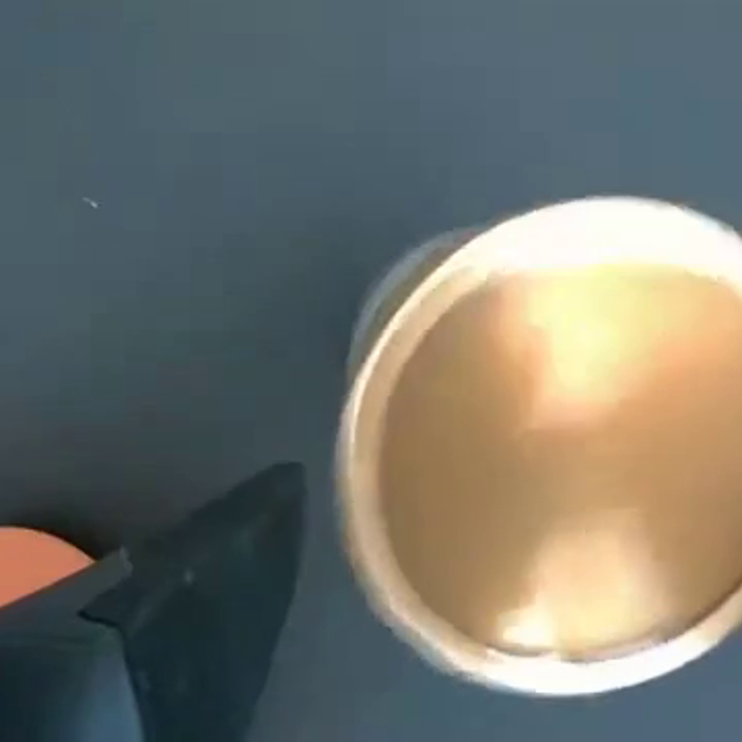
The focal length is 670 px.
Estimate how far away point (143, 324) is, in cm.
17.2
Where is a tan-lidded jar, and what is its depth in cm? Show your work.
Position in the image: (584, 464)
Edges: (544, 208), (628, 685)
Span in pixels = sqrt((628 - 544)^2 + (685 - 208)^2) = 484 px
Physical span: about 5.8 cm
Distance = focal length * physical span / span in pixels = 670 * 5.8 / 484 = 8.0 cm
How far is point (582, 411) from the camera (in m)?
0.081
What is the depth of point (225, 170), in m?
0.167
